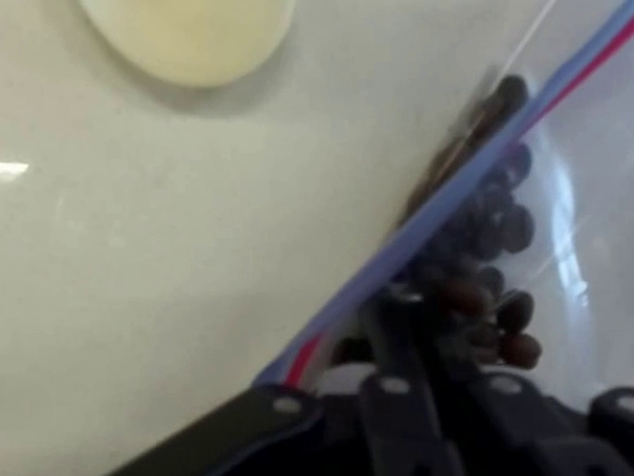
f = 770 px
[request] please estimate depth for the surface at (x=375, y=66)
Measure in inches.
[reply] It's roughly 6.6 inches from the lens.
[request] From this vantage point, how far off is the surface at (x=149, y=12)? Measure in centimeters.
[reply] The depth is 14.5 centimeters.
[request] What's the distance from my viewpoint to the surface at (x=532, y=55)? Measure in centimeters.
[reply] Estimated at 17.7 centimeters.
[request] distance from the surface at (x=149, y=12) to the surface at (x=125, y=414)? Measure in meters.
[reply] About 0.085 meters apart.
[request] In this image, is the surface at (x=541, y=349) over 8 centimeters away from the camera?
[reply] Yes
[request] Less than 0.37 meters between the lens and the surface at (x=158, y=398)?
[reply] Yes
